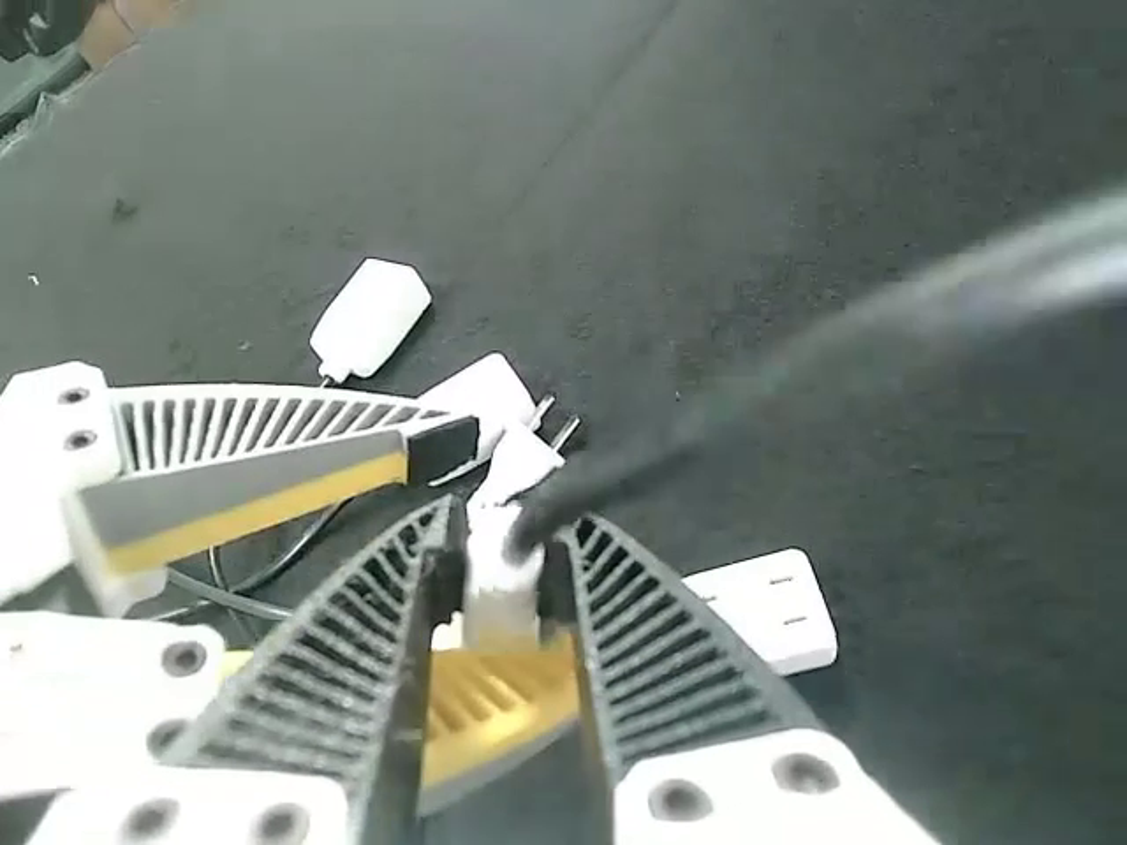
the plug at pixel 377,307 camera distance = 330mm
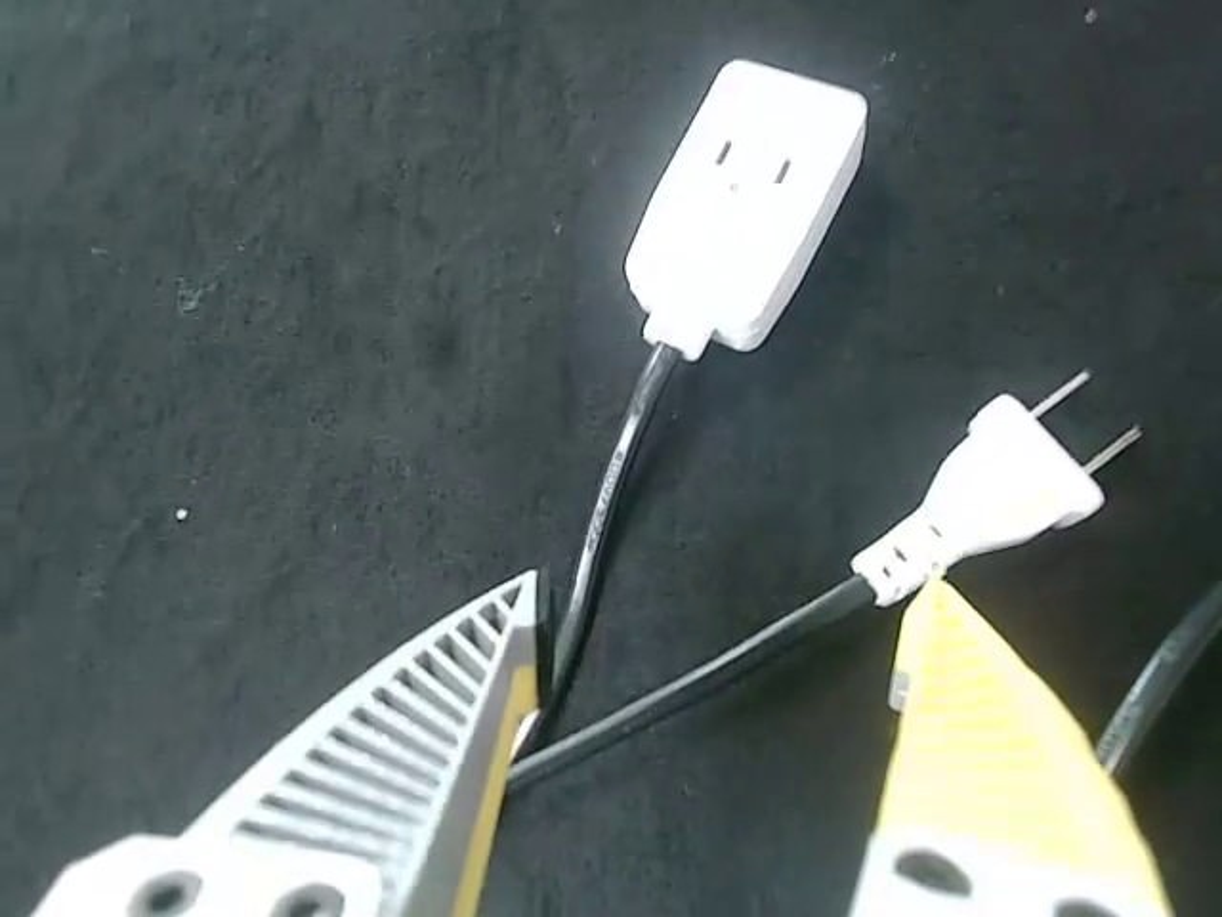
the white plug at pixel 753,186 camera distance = 160mm
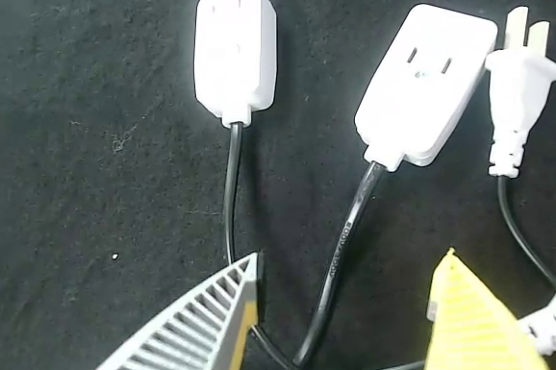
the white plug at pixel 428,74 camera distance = 143mm
